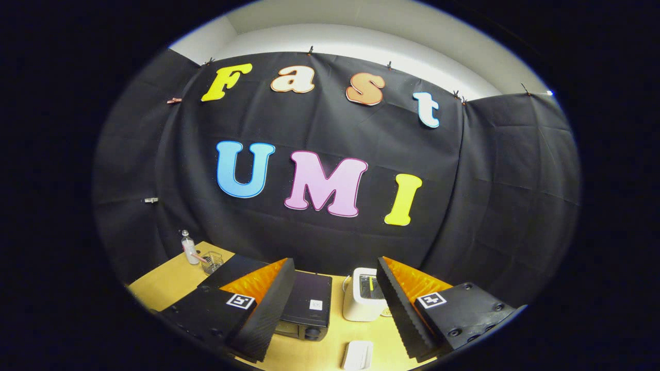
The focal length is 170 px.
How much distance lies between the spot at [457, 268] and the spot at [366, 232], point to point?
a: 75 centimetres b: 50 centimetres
a
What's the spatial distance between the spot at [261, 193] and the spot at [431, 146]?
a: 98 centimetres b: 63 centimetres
a
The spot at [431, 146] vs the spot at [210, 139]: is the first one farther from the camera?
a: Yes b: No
a
